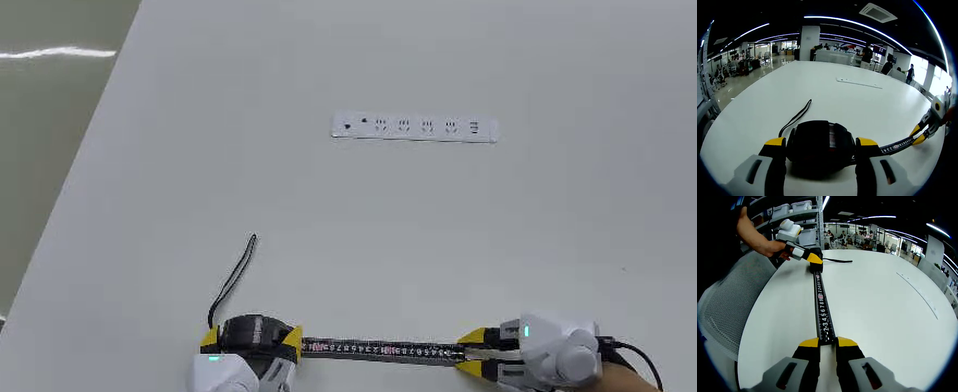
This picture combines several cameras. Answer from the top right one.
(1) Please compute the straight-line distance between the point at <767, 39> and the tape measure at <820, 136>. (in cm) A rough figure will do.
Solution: Around 728 centimeters.
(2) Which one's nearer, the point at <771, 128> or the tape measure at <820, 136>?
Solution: Should be the tape measure at <820, 136>.
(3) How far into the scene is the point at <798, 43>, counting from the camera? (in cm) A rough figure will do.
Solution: Maybe 454 centimeters.
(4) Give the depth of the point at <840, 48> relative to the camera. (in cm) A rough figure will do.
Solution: 505 centimeters from the camera.
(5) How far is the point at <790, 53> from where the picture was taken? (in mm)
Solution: Depth: 5030 millimeters.
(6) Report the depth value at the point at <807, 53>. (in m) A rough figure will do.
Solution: Around 4.59 meters.
